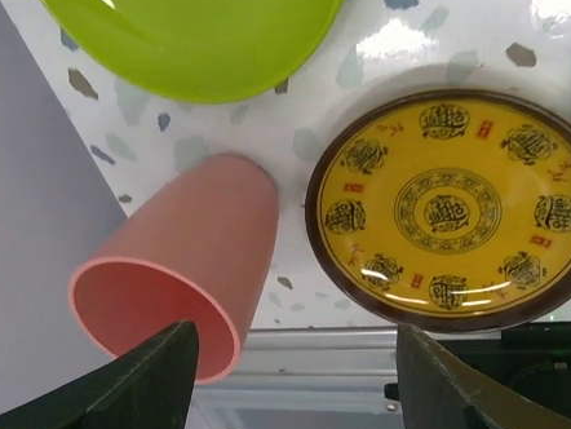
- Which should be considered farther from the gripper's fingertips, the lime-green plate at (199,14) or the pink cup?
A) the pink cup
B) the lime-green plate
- B
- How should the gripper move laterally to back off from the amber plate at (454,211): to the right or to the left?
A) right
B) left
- B
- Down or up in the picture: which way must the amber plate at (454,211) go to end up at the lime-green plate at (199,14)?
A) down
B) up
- B
